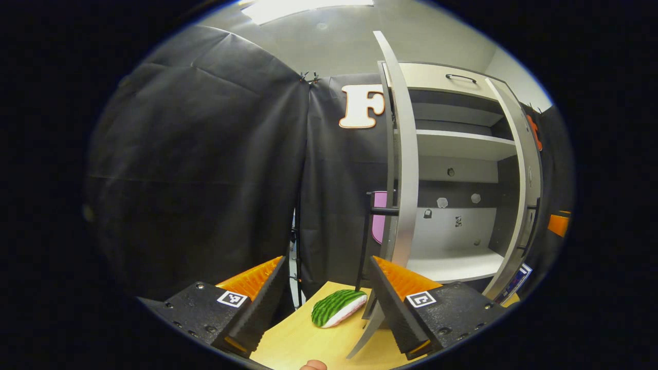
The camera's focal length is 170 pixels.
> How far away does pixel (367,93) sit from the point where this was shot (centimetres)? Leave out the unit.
64.8
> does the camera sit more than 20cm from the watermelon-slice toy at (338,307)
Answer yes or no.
yes
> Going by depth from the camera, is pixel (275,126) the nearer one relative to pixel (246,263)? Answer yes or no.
no
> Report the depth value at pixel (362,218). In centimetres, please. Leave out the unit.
68.9
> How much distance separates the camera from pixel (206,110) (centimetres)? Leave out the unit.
28.3
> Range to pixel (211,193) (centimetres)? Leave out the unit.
33.7
